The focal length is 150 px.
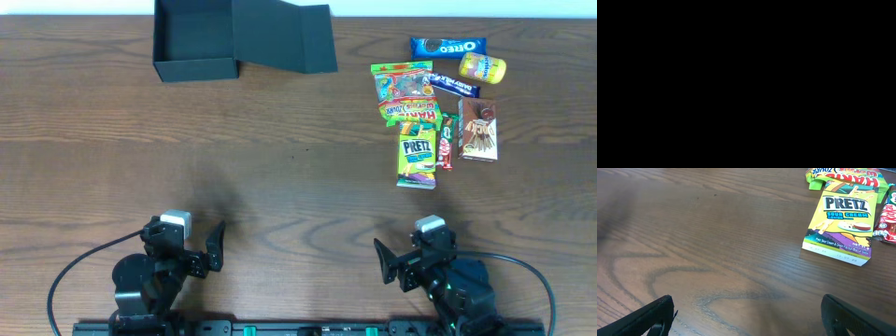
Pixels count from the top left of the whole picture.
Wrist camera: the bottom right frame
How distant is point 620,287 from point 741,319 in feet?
0.603

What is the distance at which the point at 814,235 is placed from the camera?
20.1 centimetres

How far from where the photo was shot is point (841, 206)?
22.0cm

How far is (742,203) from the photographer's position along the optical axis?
0.958ft

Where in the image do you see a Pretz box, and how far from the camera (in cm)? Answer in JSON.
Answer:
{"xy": [843, 222], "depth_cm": 20.6}

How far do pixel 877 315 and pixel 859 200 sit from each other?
159 millimetres

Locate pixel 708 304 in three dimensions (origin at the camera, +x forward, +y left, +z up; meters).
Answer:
(0.192, 0.046, -0.068)

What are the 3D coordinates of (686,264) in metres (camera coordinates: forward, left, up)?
(0.230, 0.088, -0.020)

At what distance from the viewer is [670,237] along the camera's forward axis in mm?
265

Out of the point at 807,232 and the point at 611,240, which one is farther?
the point at 611,240

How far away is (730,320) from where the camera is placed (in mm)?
180

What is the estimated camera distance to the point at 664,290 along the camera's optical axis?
0.689 feet

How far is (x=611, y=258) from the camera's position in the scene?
0.252 metres

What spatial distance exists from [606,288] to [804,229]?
0.314 metres

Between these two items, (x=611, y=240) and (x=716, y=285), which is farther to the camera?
(x=611, y=240)

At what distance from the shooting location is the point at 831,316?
0.084 m

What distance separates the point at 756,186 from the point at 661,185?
233 mm

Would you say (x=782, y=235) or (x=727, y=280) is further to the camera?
(x=782, y=235)
